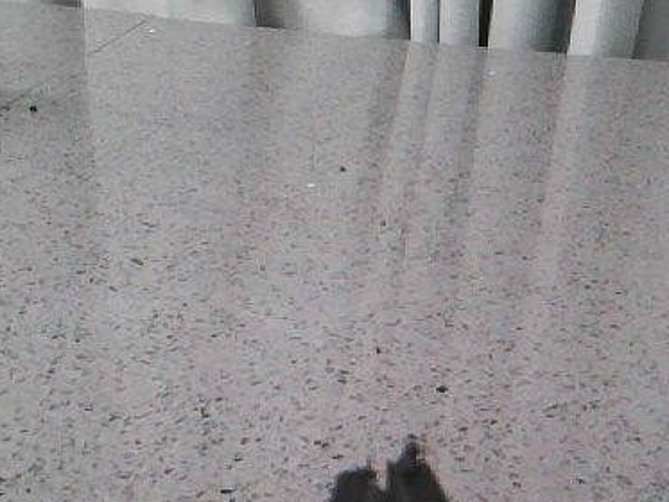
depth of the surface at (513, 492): 21.7 cm
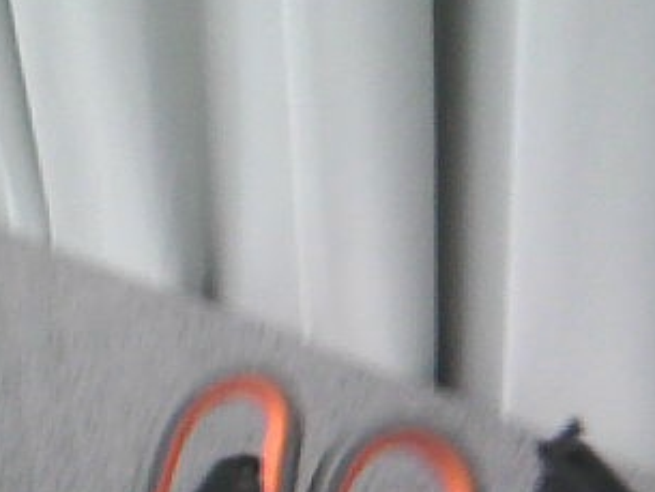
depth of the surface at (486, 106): 45.8 cm
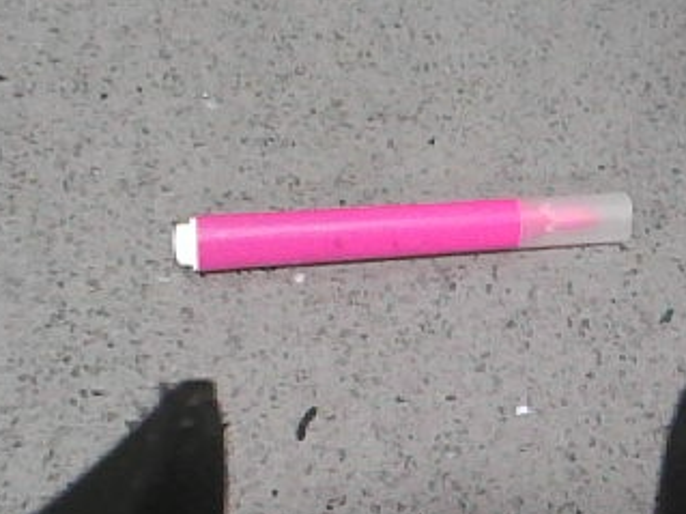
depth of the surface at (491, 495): 27.5 cm
